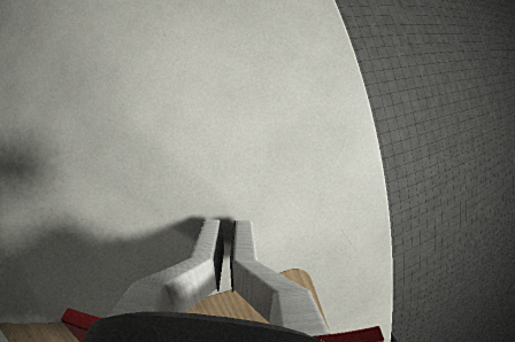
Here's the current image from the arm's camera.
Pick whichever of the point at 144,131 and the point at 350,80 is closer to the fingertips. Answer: the point at 144,131
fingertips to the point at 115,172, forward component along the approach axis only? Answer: 12 mm
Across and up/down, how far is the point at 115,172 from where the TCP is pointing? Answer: left: 58 mm, up: 26 mm
